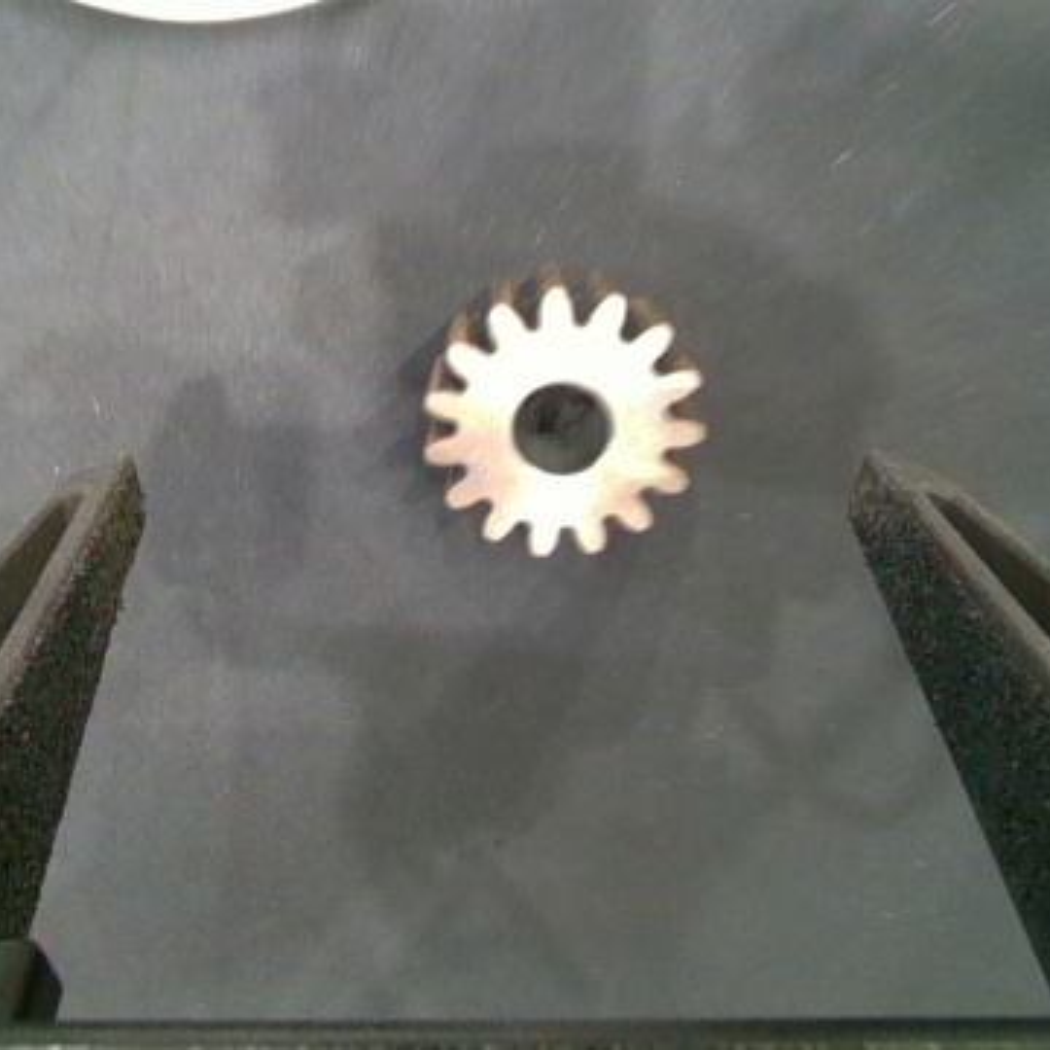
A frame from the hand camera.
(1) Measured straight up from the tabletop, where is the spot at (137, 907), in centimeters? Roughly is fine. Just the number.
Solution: 0
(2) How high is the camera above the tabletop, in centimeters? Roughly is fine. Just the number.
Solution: 16
